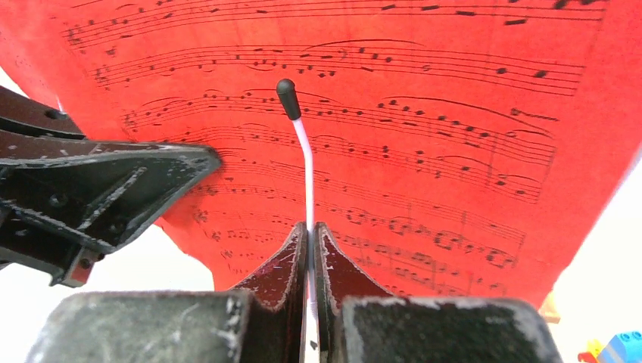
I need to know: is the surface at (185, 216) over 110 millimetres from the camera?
yes
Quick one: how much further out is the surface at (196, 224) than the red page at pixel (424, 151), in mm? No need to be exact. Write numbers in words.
seventy-seven millimetres
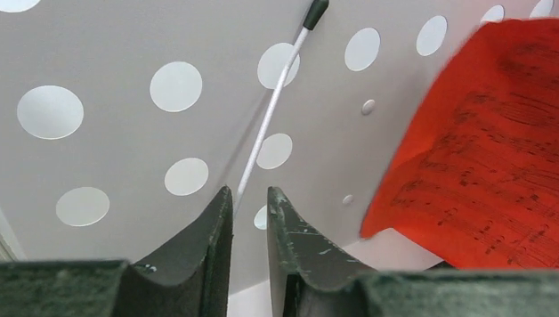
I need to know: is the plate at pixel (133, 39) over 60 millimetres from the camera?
yes
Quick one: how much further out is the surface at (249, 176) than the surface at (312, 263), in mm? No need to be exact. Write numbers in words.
one hundred four millimetres
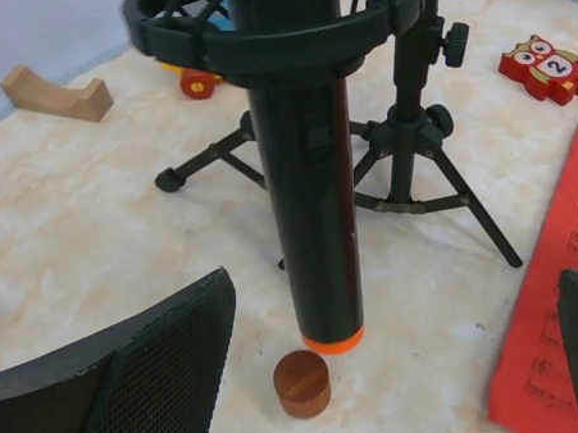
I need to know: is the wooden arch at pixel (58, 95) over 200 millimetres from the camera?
yes
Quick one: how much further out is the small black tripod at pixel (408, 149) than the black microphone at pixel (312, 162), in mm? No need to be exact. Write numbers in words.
one hundred twenty millimetres
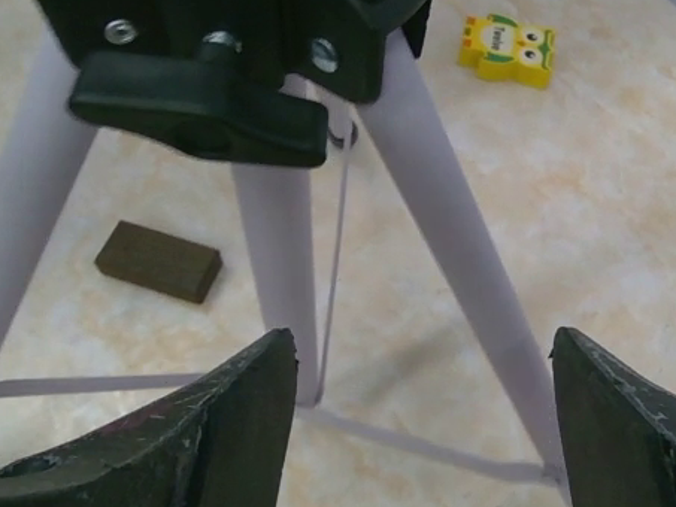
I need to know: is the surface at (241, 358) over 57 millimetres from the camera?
yes
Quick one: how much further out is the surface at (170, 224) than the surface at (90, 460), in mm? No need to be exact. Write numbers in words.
three hundred eighteen millimetres
